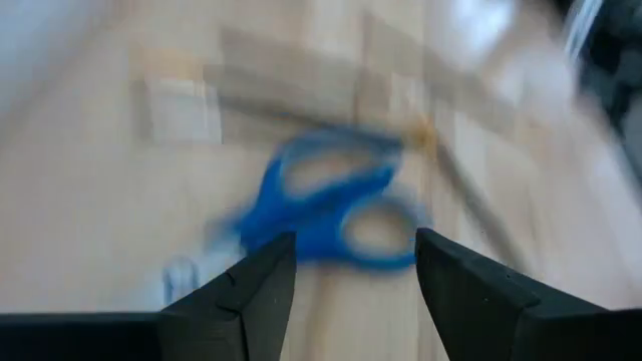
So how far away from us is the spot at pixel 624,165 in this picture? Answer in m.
approximately 0.265 metres
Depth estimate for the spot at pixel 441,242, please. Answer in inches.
approximately 3.7 inches
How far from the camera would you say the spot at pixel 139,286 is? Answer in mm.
approximately 111 millimetres
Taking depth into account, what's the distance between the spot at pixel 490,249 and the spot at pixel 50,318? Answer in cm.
approximately 18.1 centimetres
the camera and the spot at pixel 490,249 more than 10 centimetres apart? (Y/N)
Y
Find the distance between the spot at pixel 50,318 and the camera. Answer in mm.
approximately 35 millimetres
